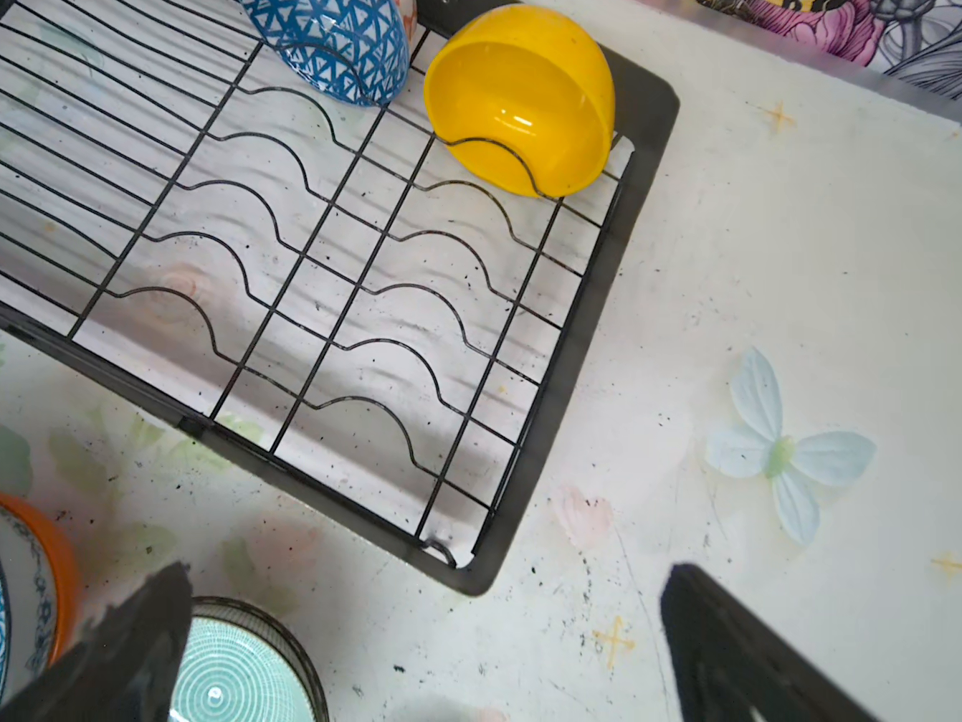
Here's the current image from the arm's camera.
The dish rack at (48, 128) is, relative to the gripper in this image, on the left.
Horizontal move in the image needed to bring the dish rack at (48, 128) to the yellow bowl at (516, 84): right.
